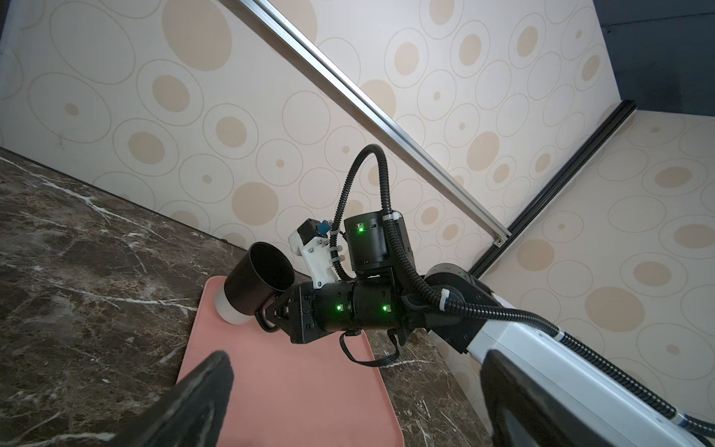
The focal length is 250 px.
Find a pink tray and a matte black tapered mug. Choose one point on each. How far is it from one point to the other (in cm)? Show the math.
Pink tray: pixel (306, 398), depth ≈ 39.8 cm
Matte black tapered mug: pixel (249, 286), depth ≈ 36.4 cm
Offset across the image ≈ 19.1 cm
Depth offset = 39.8 - 36.4 = 3.4 cm
Distance = √(offset across the image² + depth offset²) = √(19.1² + 3.4²) = 19.4 cm
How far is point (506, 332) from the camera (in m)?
0.223
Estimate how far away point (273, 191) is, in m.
0.602
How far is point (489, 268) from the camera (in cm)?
90.5
